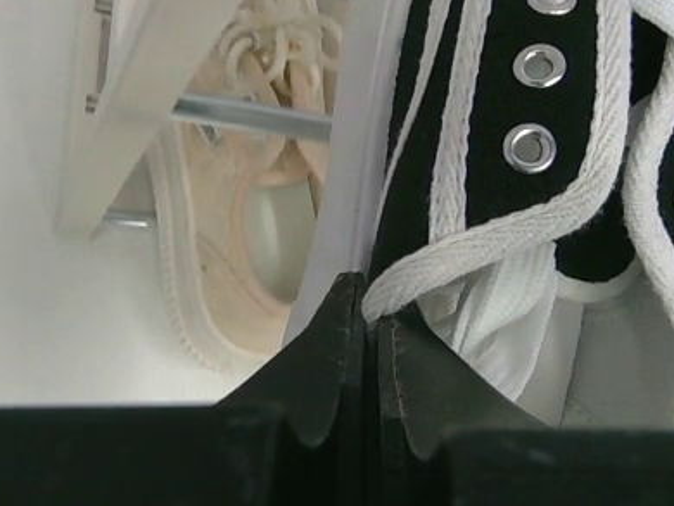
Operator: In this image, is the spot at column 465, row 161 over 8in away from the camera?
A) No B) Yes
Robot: A
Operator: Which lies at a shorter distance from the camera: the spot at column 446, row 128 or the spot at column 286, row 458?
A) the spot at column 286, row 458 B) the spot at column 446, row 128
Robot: A
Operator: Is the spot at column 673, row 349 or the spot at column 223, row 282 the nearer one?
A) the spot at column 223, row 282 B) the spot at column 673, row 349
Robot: B
